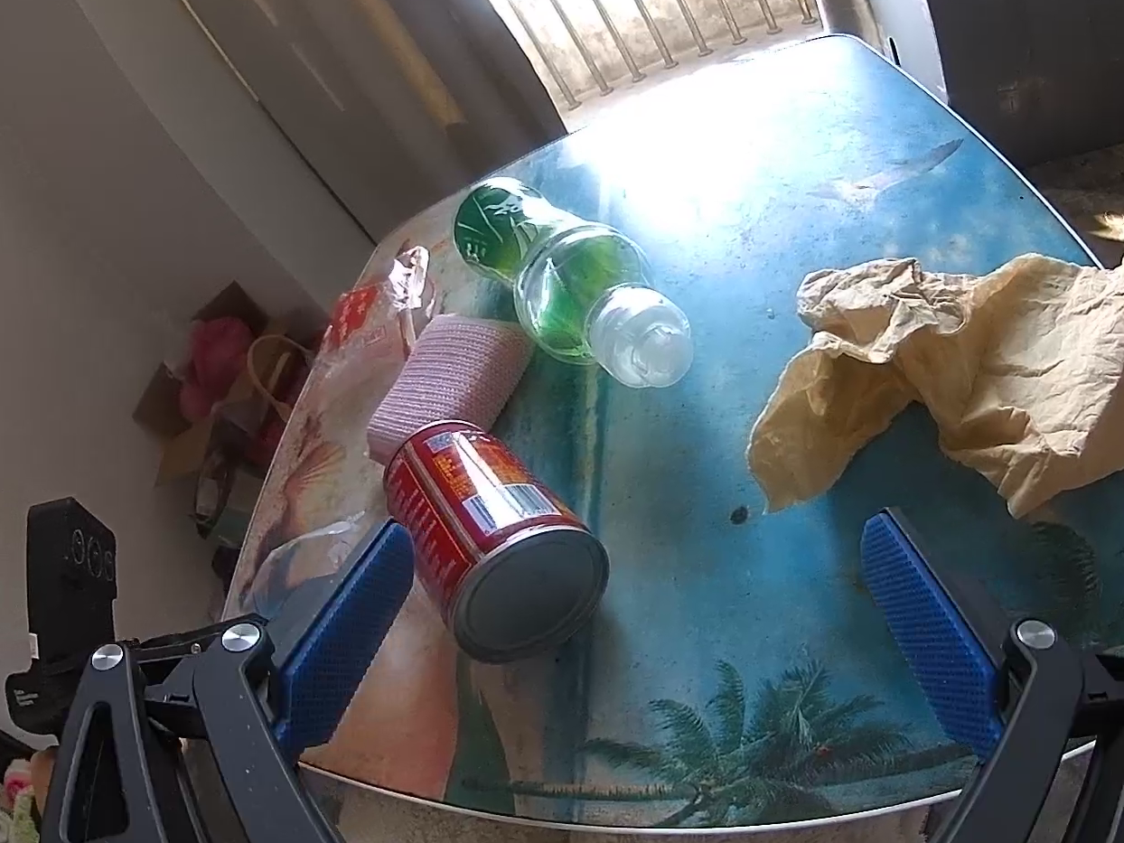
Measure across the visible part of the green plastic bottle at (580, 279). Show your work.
Physical size: about 7.0 cm
Edges: (526, 327), (628, 238)
Size in pixels = sqrt((628 - 526)^2 + (327 - 238)^2) = 135 px
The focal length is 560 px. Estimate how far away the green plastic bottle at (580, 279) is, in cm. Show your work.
Depth = focal length * physical size / size in pixels = 560 * 7.0 / 135 = 29.0 cm
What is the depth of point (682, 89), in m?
0.521
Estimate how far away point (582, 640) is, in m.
0.203
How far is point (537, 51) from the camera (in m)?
2.106
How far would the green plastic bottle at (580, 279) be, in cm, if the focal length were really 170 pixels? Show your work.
Depth = focal length * physical size / size in pixels = 170 * 7.0 / 135 = 8.8 cm
